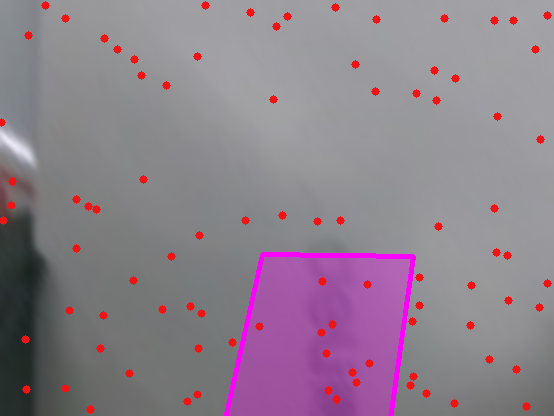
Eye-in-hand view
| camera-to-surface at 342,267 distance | 8.4 centimetres. |
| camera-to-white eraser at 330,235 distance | 8.4 centimetres. |
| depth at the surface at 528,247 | 8.5 centimetres. |
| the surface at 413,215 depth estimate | 8.5 centimetres. |
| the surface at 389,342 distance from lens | 8.3 centimetres. |
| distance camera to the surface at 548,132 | 8.6 centimetres. |
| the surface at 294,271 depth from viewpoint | 8.4 centimetres. |
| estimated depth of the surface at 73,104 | 8.6 centimetres. |
